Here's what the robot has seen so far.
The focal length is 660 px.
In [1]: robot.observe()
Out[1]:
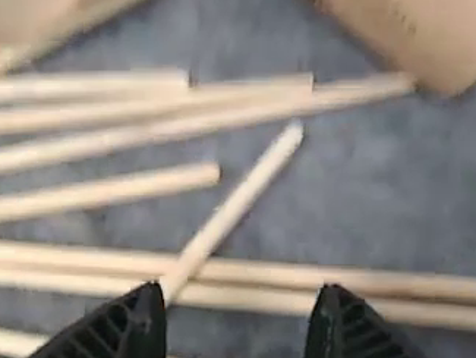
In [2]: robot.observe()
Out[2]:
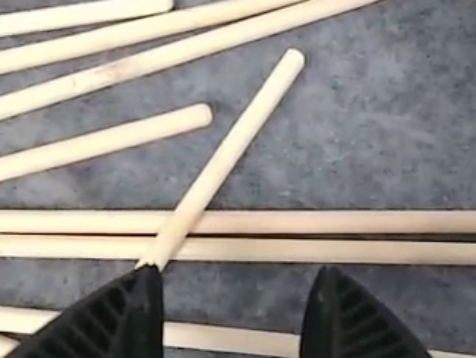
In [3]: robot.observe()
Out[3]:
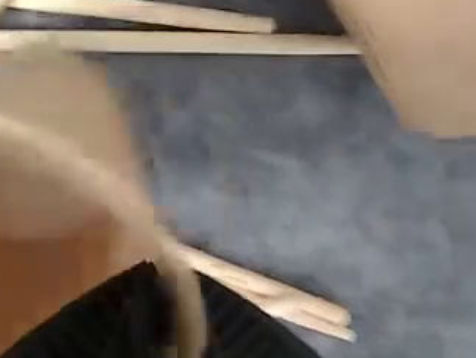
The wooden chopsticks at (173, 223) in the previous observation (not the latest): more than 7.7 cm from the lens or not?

Yep

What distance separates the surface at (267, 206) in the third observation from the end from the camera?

Approx. 19.3 cm

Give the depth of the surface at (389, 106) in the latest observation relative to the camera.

Approx. 20.4 cm

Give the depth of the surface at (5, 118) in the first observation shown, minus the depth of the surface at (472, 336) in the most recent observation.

-5.1 cm

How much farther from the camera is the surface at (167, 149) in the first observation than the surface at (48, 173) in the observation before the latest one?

2.9 cm

